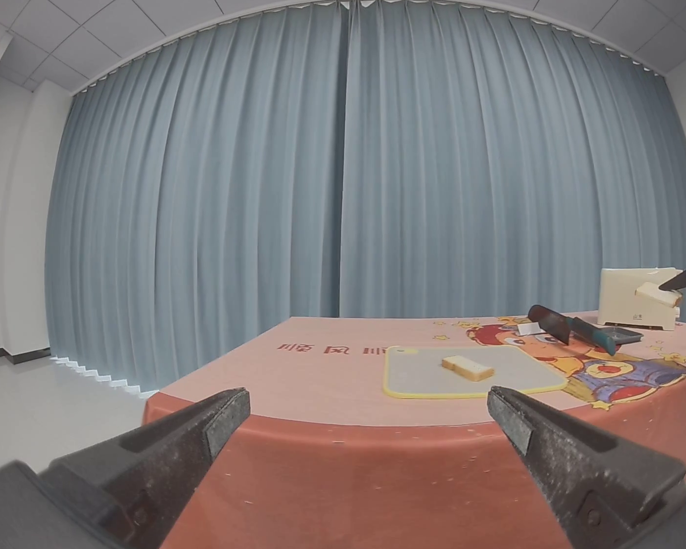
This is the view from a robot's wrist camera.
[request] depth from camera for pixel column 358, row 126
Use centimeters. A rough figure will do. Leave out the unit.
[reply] 125
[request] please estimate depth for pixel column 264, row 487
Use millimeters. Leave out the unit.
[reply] 210
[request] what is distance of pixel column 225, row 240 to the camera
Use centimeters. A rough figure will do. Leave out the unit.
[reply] 138
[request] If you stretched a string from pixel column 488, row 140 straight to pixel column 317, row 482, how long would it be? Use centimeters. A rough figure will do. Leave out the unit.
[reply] 158
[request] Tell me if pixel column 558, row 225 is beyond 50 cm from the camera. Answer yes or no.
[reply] yes
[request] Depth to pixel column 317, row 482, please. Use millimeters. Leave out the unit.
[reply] 203
